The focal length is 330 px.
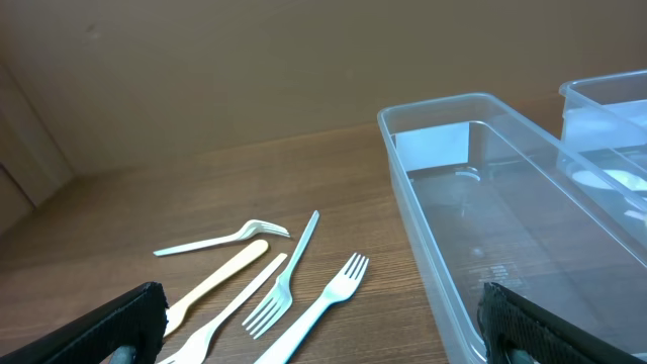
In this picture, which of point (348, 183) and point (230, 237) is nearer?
point (230, 237)

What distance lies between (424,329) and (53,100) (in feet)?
2.277

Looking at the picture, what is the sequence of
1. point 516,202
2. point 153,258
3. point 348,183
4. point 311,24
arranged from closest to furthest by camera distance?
point 516,202, point 153,258, point 348,183, point 311,24

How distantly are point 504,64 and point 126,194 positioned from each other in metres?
0.676

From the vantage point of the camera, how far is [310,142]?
58.9 cm

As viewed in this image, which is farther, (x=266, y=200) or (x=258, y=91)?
(x=258, y=91)

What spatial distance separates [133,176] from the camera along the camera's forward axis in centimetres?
60.1

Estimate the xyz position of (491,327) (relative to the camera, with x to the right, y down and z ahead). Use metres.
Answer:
(0.045, 0.039, 0.088)

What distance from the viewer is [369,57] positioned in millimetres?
545

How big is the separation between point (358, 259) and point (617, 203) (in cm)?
21.0

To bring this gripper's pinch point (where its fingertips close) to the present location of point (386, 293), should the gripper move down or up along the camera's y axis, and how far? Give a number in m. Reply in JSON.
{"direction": "down", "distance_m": 0.064}

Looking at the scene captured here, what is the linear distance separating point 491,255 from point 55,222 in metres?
0.614

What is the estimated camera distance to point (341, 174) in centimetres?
47.5

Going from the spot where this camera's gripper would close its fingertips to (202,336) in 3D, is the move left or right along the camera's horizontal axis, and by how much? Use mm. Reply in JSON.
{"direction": "left", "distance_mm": 105}

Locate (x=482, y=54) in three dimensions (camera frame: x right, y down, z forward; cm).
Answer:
(26.5, -21.6, 54.4)

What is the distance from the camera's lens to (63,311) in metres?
0.343

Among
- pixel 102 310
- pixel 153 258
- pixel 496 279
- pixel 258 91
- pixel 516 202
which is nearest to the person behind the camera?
pixel 102 310

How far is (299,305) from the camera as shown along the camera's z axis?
0.297 m

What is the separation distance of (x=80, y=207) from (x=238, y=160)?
267 mm

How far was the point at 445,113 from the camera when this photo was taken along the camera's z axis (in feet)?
1.270

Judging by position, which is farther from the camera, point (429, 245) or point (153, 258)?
point (153, 258)

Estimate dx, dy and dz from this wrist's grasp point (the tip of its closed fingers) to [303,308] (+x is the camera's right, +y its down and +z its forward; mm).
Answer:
(-17, 79, 198)

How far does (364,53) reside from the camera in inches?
21.30

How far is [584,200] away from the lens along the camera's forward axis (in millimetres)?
265

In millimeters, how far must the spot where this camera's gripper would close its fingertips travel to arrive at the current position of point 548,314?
56

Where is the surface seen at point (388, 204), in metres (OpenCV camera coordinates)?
(0.078, 0.026, 0.397)

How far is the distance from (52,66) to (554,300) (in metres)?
0.756
